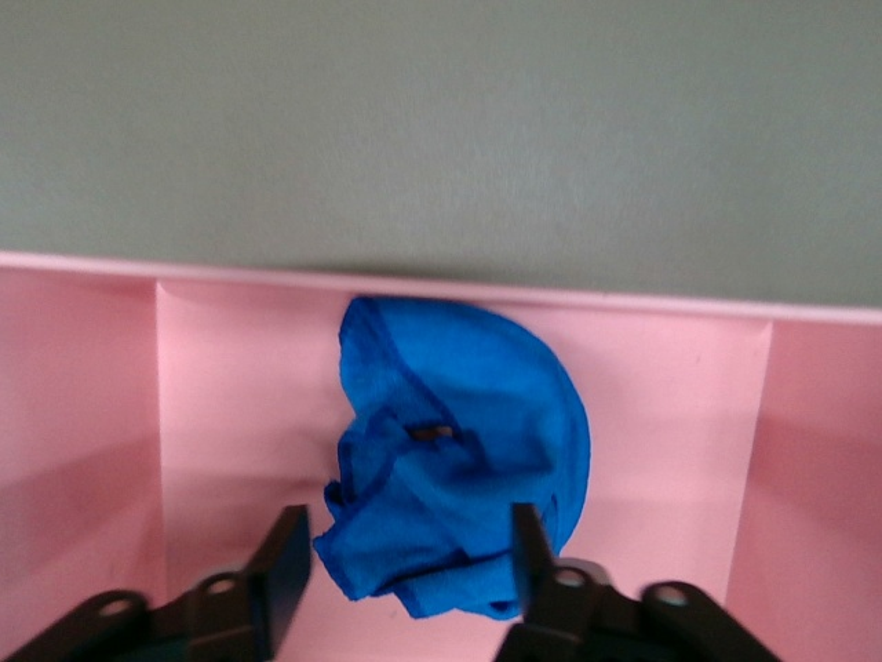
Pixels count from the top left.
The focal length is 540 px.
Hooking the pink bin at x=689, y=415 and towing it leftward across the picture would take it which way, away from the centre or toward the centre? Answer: toward the centre
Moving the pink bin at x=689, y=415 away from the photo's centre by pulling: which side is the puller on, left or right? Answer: right
